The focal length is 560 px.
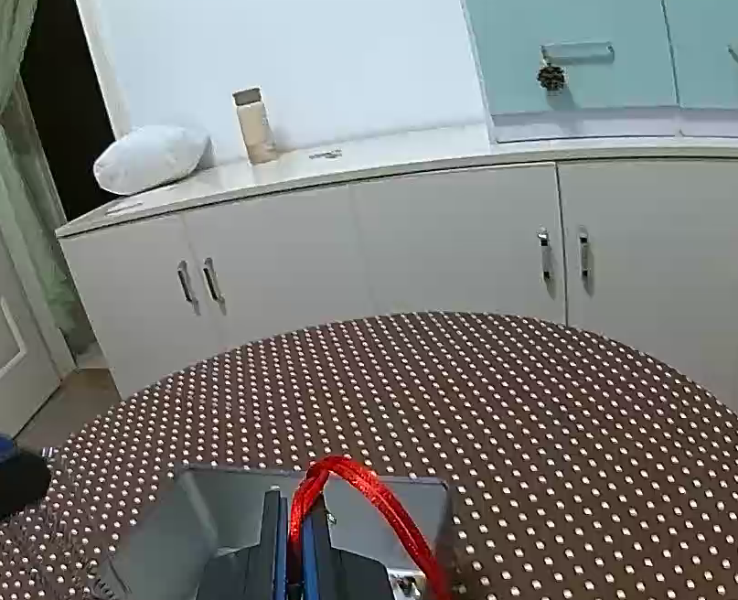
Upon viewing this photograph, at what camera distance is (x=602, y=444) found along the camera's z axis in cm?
32.9

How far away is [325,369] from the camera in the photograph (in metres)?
0.482

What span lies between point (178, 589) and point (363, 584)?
0.486 feet

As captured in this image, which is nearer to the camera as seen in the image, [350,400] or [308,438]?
[308,438]

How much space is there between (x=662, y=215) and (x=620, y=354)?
1.953 ft

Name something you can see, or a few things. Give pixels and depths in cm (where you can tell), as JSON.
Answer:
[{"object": "open grey box", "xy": [214, 511], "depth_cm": 24.1}, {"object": "red cord", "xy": [388, 507]}, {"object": "long white cabinet", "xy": [383, 251], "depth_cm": 105.9}, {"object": "round dotted table", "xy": [612, 470], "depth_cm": 30.6}]

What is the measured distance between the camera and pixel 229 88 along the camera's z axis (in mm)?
1476

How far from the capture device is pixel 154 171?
141.3 centimetres

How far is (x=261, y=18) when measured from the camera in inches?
53.70

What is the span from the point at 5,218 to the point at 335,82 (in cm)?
153.4

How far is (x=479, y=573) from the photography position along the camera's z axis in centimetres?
25.8

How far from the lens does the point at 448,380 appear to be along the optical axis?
43.1cm

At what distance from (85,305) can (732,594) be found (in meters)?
1.433

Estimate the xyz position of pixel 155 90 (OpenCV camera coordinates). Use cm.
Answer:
(-61.1, -64.6, 152.9)

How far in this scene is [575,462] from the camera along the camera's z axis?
319mm

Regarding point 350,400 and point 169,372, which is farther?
point 169,372

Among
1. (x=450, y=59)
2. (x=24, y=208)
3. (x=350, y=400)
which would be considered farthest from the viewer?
(x=24, y=208)

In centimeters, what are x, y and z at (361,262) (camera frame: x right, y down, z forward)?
(-1.3, -7.1, 107.9)
